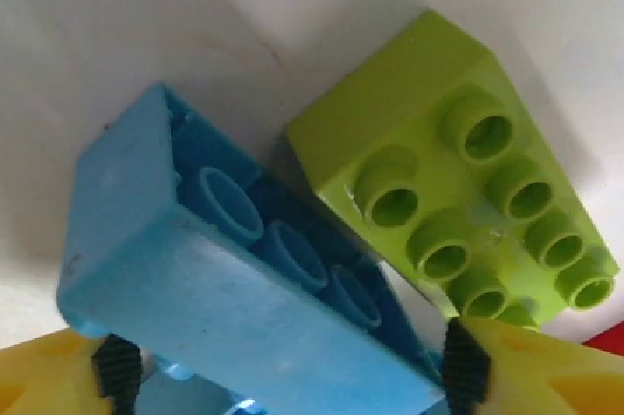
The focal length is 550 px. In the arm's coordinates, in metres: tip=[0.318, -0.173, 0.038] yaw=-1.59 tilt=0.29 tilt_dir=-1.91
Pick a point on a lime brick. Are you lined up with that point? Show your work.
Lime brick: pixel (423, 150)
Where the gripper would land: (288, 343)
Gap right in the picture: about 0.020 m
Gap up in the picture: about 0.036 m
Picture right, in the arm's axes = (cos(yaw), sin(yaw)) = (cos(-1.59), sin(-1.59)) = (-0.019, -1.000)
Picture up, in the arm's axes = (-sin(yaw), cos(yaw)) = (1.000, -0.019)
Move = gap right * picture right + gap up * picture up = 0.020 * (-0.019, -1.000) + 0.036 * (1.000, -0.019) = (0.036, -0.021) m
Goal = tip + move = (0.318, -0.173) + (0.036, -0.021) = (0.354, -0.194) m
Length of the move = sqrt(0.036^2 + (-0.021)^2) = 0.042 m
Lined up (within 0.02 m)? 0.042 >= 0.02, so no
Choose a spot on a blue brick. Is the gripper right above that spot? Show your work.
Blue brick: pixel (161, 273)
Where the gripper would land: (288, 343)
Gap right in the picture: about -0.018 m
Gap up in the picture: about 0.033 m
Picture right, in the arm's axes = (cos(yaw), sin(yaw)) = (cos(-1.59), sin(-1.59)) = (-0.019, -1.000)
Picture up, in the arm's axes = (-sin(yaw), cos(yaw)) = (1.000, -0.019)
Move = gap right * picture right + gap up * picture up = -0.018 * (-0.019, -1.000) + 0.033 * (1.000, -0.019) = (0.033, 0.017) m
Goal = tip + move = (0.318, -0.173) + (0.033, 0.017) = (0.351, -0.156) m
Length of the move = sqrt(0.033^2 + 0.017^2) = 0.037 m
Lined up (within 0.02 m)? 0.037 >= 0.02, so no
